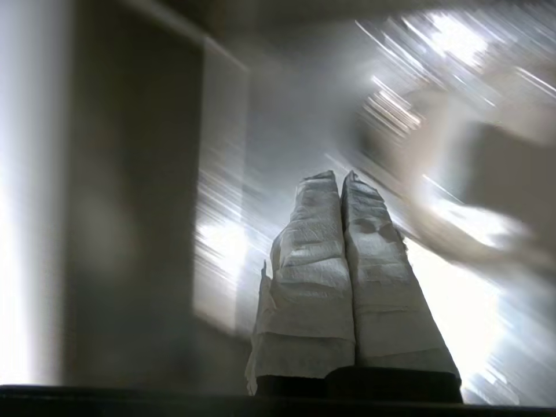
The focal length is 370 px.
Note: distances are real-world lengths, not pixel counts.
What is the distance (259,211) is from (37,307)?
0.234 meters

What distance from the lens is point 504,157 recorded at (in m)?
0.336

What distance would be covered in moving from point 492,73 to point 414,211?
0.145m

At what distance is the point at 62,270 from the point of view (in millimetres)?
362

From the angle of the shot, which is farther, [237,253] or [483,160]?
[237,253]

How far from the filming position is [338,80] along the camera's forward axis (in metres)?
0.402

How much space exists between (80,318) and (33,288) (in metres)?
0.057

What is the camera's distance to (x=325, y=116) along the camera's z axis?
0.410m

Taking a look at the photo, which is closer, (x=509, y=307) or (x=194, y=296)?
(x=509, y=307)

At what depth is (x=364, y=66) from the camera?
1.277 ft

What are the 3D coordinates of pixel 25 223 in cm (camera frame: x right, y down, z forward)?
(-22.0, 1.3, 34.2)

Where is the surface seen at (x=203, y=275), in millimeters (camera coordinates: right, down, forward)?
(-88, 79, 454)

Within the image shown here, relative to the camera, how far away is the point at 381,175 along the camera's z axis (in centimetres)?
38.2

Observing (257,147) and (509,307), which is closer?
(509,307)

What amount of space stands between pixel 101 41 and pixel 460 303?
421mm

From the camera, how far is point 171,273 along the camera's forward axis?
1.445ft

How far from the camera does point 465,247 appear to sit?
1.138ft

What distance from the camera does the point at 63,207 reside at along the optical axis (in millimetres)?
360

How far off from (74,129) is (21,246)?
4.48 inches

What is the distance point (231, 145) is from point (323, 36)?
156mm

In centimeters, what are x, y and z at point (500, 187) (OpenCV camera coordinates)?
(20.5, -2.0, 33.7)
